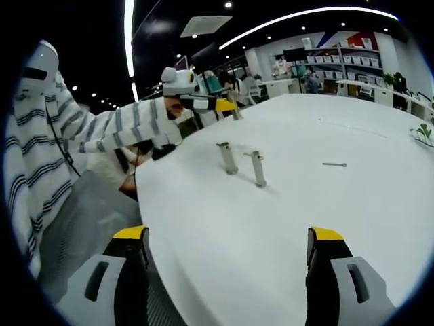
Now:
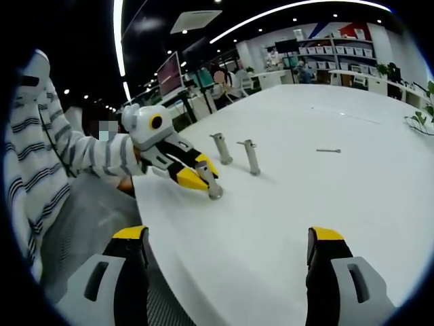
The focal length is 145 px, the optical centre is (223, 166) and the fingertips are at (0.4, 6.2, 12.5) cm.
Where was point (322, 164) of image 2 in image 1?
[327, 177]
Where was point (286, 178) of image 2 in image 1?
[291, 192]
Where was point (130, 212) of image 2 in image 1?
[131, 213]
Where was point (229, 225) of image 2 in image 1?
[231, 234]
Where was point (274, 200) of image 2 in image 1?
[278, 212]
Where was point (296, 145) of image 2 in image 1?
[302, 158]
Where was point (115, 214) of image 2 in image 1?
[116, 214]
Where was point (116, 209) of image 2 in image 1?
[118, 210]
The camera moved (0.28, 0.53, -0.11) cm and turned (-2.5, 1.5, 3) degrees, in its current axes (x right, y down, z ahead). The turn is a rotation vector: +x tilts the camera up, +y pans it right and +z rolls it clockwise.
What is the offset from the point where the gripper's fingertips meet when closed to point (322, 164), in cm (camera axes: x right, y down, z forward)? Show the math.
Match in image 1: (327, 177)
Lens distortion: too large to triangulate
Depth ~ 20.8 cm
Right of the camera ~ 17.0 cm
Down from the camera ~ -0.4 cm
From the fingertips = (right, down, depth) - fingertips = (17.0, -0.4, 20.8) - (0.4, 6.2, 12.5) = (16.6, -6.6, 8.3) cm
Between the fingers? no
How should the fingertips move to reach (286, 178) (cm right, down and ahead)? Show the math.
Match in image 1: (291, 192)
Lens distortion: small
With the camera's turn undone = (291, 192) rotated by (2.5, -1.5, -3) degrees = (287, 182)
Shift in y = 182 - 178 = 4 px, too small to triangulate
Depth ~ 21.5 cm
Right of the camera ~ 10.0 cm
Down from the camera ~ 2.0 cm
From the fingertips = (right, down, depth) - fingertips = (10.0, 2.0, 21.5) - (0.4, 6.2, 12.5) = (9.6, -4.2, 9.0) cm
Between the fingers? no
